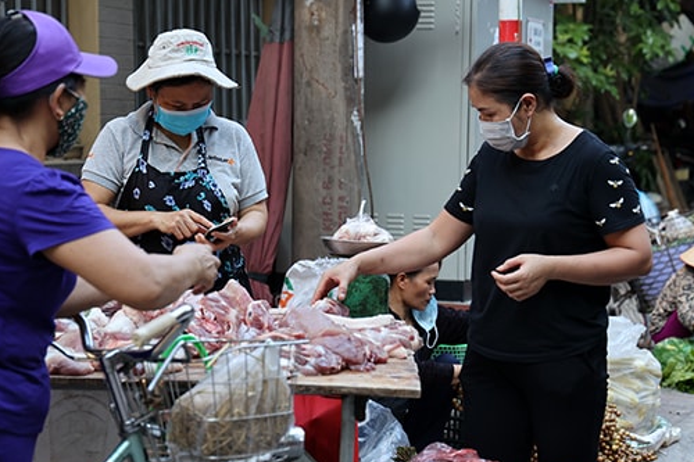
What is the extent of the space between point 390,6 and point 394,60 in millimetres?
789

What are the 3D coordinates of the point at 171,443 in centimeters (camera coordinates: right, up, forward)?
(-45, -54, 326)

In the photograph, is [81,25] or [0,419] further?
[81,25]

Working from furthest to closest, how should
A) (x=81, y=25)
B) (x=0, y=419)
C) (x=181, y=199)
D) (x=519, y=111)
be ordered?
(x=81, y=25) > (x=181, y=199) > (x=519, y=111) > (x=0, y=419)

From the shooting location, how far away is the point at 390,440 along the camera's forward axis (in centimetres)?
554

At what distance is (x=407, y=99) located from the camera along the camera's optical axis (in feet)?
29.3

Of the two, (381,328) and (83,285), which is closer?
(83,285)

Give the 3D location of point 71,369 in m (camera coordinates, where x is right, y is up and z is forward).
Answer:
(-0.88, -0.44, 4.07)

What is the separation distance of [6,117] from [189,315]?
2.14 feet

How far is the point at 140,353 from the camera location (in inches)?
127

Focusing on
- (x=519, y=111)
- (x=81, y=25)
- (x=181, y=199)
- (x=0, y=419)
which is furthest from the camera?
(x=81, y=25)

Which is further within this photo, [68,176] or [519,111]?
[519,111]

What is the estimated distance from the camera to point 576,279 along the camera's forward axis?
415 cm

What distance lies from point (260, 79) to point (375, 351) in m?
4.01

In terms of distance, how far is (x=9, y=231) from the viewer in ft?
9.42

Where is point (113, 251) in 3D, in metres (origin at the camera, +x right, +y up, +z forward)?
(-0.53, -0.05, 2.89)

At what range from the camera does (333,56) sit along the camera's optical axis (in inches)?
302

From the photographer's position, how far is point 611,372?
7276mm

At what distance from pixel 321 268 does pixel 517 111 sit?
200cm

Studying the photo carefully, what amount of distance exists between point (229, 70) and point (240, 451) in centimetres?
703

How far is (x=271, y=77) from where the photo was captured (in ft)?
26.0

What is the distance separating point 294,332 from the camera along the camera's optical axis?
432cm

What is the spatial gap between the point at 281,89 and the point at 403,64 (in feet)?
4.39
